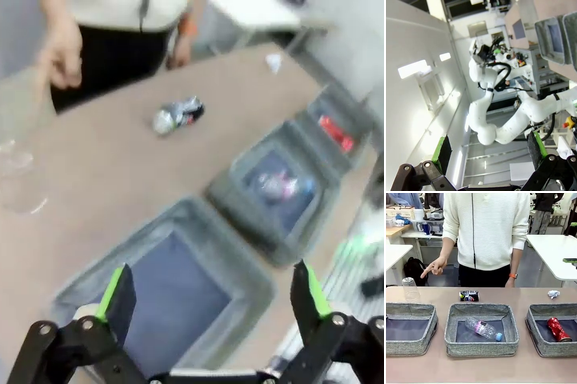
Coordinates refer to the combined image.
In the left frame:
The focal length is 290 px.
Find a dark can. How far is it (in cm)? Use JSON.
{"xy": [177, 115], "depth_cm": 56.7}
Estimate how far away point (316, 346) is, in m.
0.081
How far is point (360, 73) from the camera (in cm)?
289.9
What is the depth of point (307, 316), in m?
0.108
